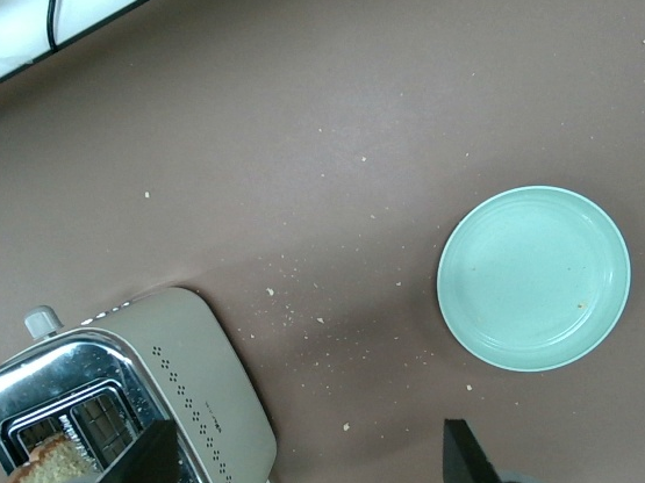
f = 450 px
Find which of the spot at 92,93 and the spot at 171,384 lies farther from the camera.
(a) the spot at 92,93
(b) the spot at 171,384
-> (a) the spot at 92,93
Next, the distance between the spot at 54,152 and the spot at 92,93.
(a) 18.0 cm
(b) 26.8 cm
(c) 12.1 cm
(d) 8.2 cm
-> (d) 8.2 cm
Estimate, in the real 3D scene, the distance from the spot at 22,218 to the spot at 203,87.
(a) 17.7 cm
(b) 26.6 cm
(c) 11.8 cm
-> (b) 26.6 cm
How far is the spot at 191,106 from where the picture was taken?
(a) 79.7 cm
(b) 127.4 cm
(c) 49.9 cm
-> (c) 49.9 cm
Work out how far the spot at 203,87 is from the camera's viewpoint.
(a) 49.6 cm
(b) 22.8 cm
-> (a) 49.6 cm
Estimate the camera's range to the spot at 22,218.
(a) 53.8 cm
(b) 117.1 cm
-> (a) 53.8 cm
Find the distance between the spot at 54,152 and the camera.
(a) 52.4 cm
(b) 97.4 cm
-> (a) 52.4 cm
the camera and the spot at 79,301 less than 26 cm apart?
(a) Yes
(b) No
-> (b) No
